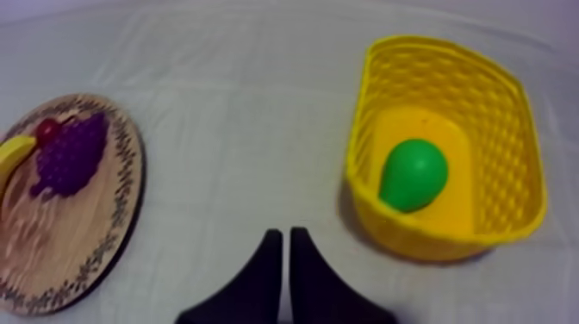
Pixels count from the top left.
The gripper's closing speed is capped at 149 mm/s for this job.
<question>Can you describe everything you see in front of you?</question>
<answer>A yellow basket holding a green pear-shaped object sits on the right of a pale, cloth-like surface. On the left is a round wooden board with a leafy border, carrying a purple bunch of grapes, a small red item and part of something yellow. The dark tips of my gripper show at the bottom edge.</answer>
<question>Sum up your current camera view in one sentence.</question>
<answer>My view shows toy-like fruit split between a round wooden board and a yellow basket on a whitish surface, with my dark gripper at the bottom.</answer>
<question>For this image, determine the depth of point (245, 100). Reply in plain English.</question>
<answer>I'd estimate 39.6cm.</answer>
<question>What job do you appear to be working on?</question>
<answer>I seem to be moving toy fruit between the round board and the basket, though the picture doesn't show which way.</answer>
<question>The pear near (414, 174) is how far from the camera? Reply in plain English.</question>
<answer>29.1cm, roughly.</answer>
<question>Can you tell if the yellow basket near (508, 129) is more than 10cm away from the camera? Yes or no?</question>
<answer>yes</answer>
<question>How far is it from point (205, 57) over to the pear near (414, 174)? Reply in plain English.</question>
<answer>Estimated: 31.8cm.</answer>
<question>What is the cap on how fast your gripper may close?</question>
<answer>My gripper may close at no more than 149 mm/s.</answer>
